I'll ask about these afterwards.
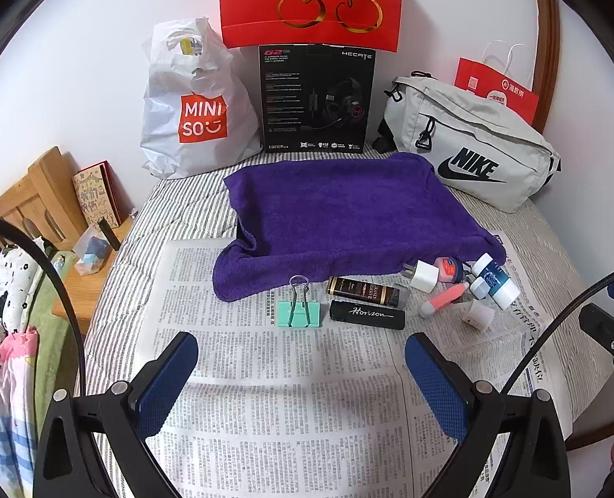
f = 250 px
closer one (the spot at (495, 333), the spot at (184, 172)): the spot at (495, 333)
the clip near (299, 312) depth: 240 millimetres
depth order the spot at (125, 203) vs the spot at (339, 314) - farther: the spot at (125, 203)
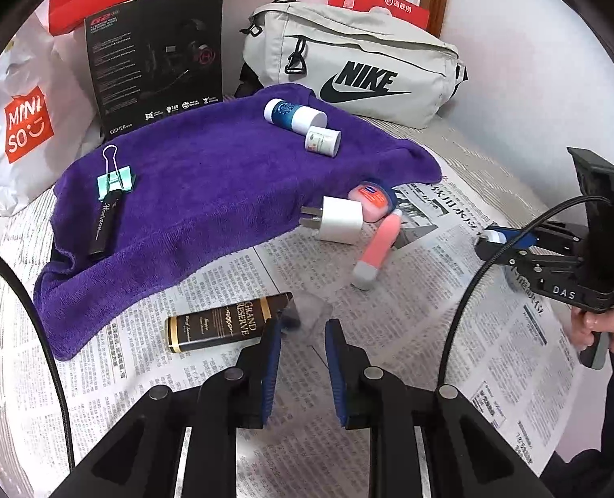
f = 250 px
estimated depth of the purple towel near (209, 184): 208 millimetres
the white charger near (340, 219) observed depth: 167 millimetres
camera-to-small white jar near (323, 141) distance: 235 millimetres
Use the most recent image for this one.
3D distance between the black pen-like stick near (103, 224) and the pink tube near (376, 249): 220 millimetres
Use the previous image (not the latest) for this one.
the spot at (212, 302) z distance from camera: 257 millimetres
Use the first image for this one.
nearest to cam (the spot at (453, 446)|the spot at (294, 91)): the spot at (453, 446)
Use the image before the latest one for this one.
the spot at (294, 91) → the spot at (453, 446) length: 562 millimetres
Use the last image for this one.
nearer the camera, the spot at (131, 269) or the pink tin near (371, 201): the spot at (131, 269)
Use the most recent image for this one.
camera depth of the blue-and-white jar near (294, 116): 260 millimetres
